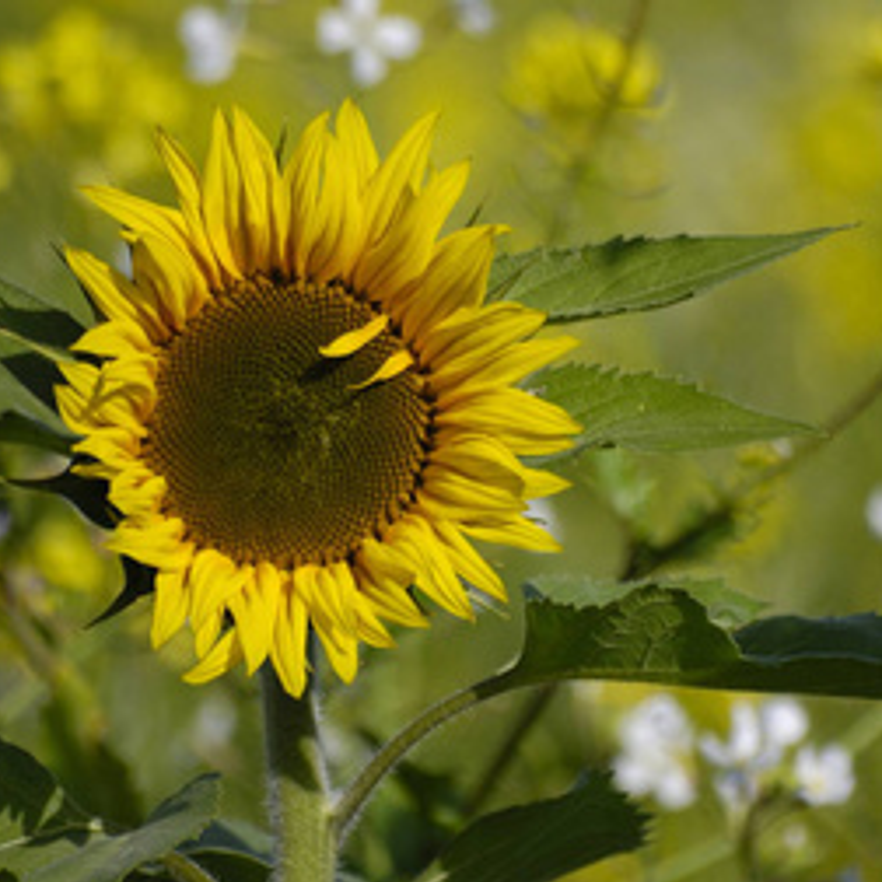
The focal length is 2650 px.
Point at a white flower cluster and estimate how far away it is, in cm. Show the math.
Pixel: (729, 757)
Endpoints: (621, 747), (852, 764)
Apparent size = √((852 - 621)² + (764 - 747)²) = 232 px
True size ≈ 8.6 cm
Distance from the camera = focal length × true size / apparent size = 2650 × 8.6 / 232 = 98.2 cm
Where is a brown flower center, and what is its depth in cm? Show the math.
Pixel: (285, 425)
Endpoints: (229, 292), (337, 558)
Apparent size = √((337 - 229)² + (558 - 292)²) = 287 px
True size ≈ 7.7 cm
Distance from the camera = focal length × true size / apparent size = 2650 × 7.7 / 287 = 71.1 cm
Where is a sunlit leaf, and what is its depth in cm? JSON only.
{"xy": [810, 656], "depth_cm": 64.8}
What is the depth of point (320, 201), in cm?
71.0
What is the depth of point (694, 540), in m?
0.914
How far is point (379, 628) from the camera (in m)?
0.691
